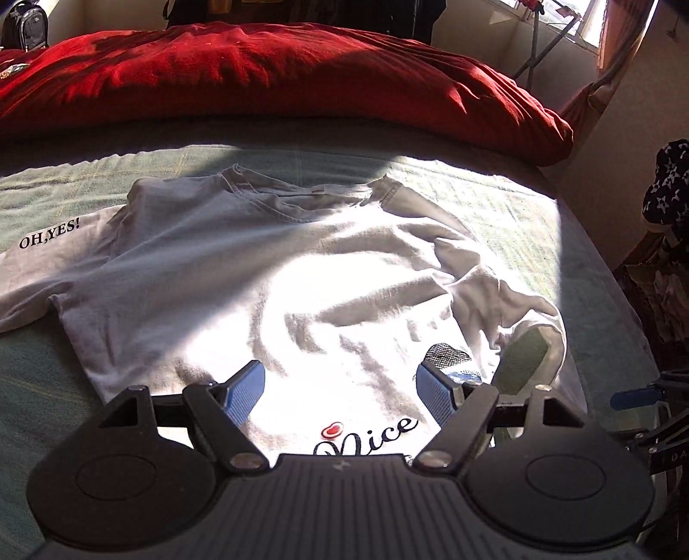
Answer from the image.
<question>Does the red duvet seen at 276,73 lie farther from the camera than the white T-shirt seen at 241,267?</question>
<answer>yes</answer>
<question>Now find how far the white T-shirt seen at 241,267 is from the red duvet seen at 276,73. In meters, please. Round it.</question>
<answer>0.35</answer>
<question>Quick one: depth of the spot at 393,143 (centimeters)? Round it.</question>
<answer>49</answer>
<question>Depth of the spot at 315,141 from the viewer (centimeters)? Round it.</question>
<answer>44</answer>
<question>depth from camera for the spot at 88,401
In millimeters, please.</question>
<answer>179</answer>
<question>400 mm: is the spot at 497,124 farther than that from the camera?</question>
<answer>yes</answer>
